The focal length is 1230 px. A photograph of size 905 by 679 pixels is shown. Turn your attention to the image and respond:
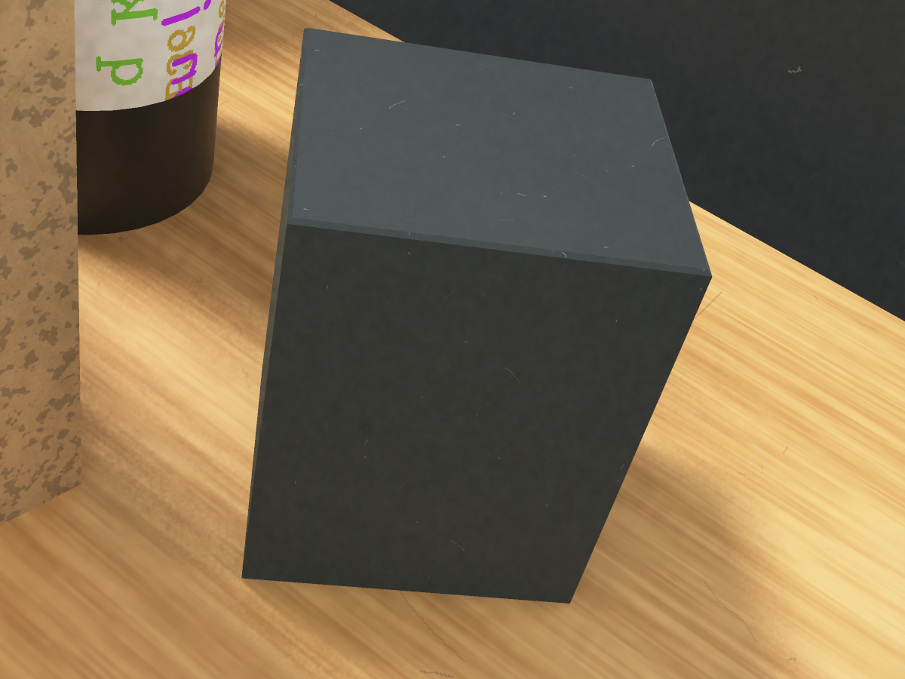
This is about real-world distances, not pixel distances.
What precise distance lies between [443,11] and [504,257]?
328mm

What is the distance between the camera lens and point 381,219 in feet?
0.666

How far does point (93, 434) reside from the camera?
0.285 m

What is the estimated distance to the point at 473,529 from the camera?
0.255 metres

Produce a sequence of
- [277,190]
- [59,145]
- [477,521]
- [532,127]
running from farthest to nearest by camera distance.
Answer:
1. [277,190]
2. [477,521]
3. [532,127]
4. [59,145]

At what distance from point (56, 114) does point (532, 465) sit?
4.31 inches

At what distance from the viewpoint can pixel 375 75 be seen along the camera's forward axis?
236mm

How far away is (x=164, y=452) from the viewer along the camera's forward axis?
0.285 m

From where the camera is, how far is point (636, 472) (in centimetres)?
30.9

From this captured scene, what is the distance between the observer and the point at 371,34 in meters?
0.445

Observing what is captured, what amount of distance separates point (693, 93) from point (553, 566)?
24.9cm

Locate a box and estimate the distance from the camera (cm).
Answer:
[463,319], 21.5 cm

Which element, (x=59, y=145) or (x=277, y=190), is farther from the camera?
(x=277, y=190)

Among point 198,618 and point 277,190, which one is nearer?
point 198,618

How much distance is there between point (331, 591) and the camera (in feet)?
0.871

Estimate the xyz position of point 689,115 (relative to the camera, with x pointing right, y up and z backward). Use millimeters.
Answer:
(90, 85, -464)

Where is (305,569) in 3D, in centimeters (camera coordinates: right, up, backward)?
(-3.1, -4.9, -26.2)

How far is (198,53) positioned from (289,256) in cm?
13.7
